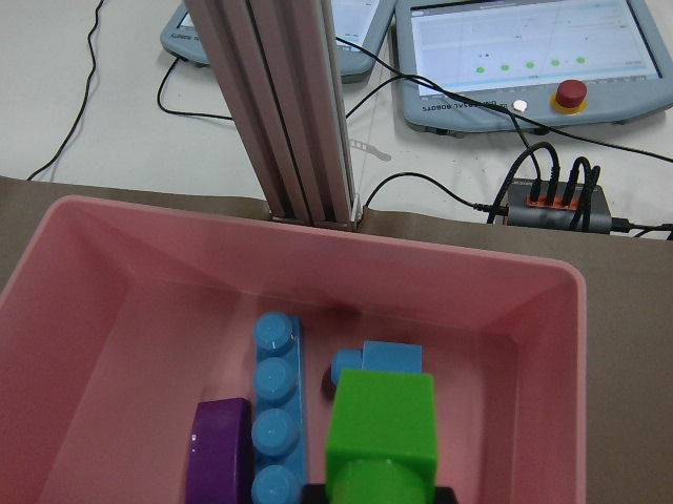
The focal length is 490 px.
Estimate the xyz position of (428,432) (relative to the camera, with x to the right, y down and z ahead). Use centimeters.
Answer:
(2.5, 5.0, 13.3)

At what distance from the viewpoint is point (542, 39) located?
0.578m

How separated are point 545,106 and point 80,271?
1.564 ft

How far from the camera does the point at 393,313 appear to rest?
13.90 inches

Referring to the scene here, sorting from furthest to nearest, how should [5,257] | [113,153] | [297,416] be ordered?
[113,153], [5,257], [297,416]

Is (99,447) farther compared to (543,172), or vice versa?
(543,172)

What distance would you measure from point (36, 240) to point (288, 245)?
157mm

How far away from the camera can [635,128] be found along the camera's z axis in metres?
0.541

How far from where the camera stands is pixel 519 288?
0.284m

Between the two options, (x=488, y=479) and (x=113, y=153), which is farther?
(x=113, y=153)

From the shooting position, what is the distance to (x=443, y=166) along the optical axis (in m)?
0.546

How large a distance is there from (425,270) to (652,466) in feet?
0.608

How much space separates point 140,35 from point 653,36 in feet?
2.233

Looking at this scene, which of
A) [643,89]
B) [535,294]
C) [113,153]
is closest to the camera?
[535,294]

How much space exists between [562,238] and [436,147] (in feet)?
0.735

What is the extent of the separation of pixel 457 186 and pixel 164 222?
33.3 cm

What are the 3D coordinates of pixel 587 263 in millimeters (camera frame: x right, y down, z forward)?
(186, 9, 362)

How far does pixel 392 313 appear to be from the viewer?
0.353 m

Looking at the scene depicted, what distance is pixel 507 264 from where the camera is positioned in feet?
0.869

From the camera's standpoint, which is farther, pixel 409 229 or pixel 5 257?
pixel 5 257

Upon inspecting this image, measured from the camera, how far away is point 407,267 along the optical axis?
0.954 ft

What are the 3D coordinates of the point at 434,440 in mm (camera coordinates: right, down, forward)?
(26, 51, 130)

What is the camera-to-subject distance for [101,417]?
34.5 cm
